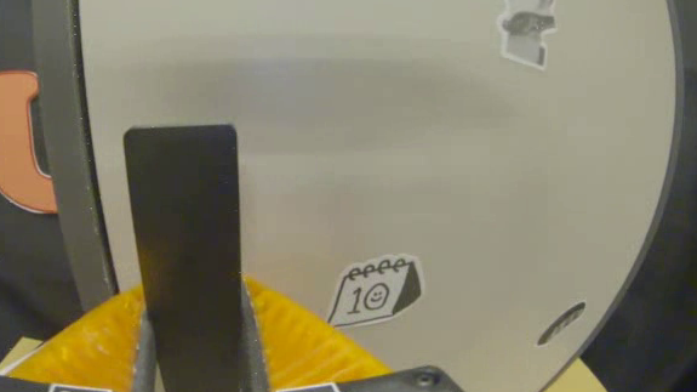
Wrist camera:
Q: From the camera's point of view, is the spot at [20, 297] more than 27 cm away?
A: yes
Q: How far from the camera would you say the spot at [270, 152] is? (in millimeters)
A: ~146 mm
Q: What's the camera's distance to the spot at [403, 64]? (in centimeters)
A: ~15.1 cm
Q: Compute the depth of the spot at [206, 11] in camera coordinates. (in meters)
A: ~0.120 m
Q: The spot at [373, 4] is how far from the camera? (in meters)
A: ~0.139 m
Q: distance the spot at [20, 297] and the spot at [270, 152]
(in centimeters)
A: ~89.6 cm
